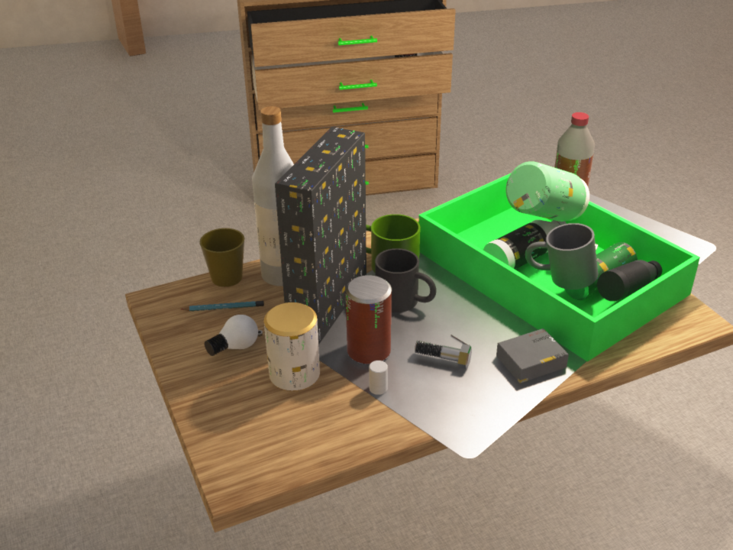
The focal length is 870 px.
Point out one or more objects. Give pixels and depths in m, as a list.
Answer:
- pencil (224, 305): 1.395 m
- box (324, 224): 1.236 m

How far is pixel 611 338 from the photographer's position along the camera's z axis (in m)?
1.302

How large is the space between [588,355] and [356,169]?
444mm

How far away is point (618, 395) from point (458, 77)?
198.2 centimetres

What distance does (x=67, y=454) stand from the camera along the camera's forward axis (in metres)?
2.000

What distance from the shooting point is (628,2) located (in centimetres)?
450.8

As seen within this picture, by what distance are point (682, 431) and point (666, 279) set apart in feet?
2.765

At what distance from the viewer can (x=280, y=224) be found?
1.223 metres

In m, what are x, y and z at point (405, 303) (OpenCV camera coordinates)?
(0.061, 0.046, 1.380)

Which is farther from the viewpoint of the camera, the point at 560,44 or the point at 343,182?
the point at 560,44

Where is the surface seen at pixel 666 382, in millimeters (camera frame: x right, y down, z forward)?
(756, 270, 2179)

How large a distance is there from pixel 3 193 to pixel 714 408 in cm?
234.3

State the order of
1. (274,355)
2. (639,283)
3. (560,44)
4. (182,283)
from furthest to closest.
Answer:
(560,44) > (182,283) > (639,283) > (274,355)

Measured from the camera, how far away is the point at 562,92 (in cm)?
360.2

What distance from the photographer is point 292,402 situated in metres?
1.225

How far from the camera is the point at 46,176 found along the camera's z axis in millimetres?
3067

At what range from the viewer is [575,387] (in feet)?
4.082

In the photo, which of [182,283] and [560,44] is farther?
[560,44]
